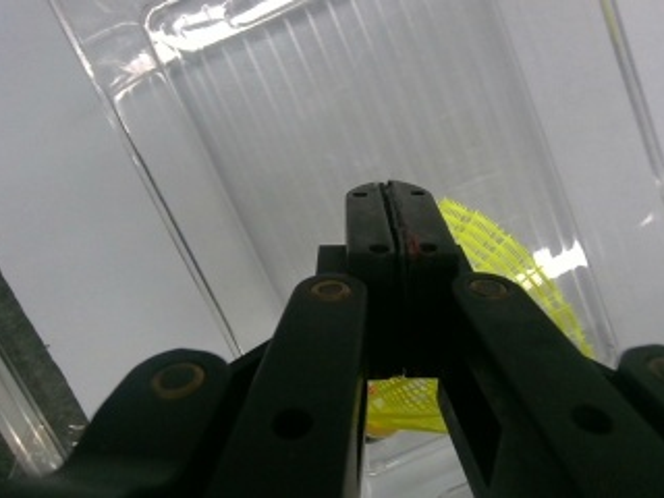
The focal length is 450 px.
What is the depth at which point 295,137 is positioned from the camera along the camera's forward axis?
0.212 metres

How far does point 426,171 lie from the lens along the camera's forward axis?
0.213 metres

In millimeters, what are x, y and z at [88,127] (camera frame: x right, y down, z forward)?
(-112, -56, 213)

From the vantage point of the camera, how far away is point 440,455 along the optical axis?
23.8 centimetres

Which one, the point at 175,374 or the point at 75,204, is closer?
the point at 175,374

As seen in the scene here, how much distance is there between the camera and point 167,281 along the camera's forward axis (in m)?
0.224

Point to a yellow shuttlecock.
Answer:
(511, 258)

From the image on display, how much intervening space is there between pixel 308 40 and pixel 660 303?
221 mm

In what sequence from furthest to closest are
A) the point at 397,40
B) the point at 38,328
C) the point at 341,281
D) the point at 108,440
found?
the point at 38,328, the point at 397,40, the point at 341,281, the point at 108,440

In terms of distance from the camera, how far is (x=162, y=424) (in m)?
0.056

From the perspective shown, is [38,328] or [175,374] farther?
[38,328]

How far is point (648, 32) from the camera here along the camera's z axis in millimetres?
201

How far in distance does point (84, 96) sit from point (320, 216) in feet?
0.397

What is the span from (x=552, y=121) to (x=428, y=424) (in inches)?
6.41

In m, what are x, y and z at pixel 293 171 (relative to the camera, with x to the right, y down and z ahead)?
(-0.018, -0.037, 0.214)

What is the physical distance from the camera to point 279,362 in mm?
63

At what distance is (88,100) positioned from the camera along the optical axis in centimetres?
21.1

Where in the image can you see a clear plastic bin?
(181, 239)

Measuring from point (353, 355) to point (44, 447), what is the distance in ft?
3.337
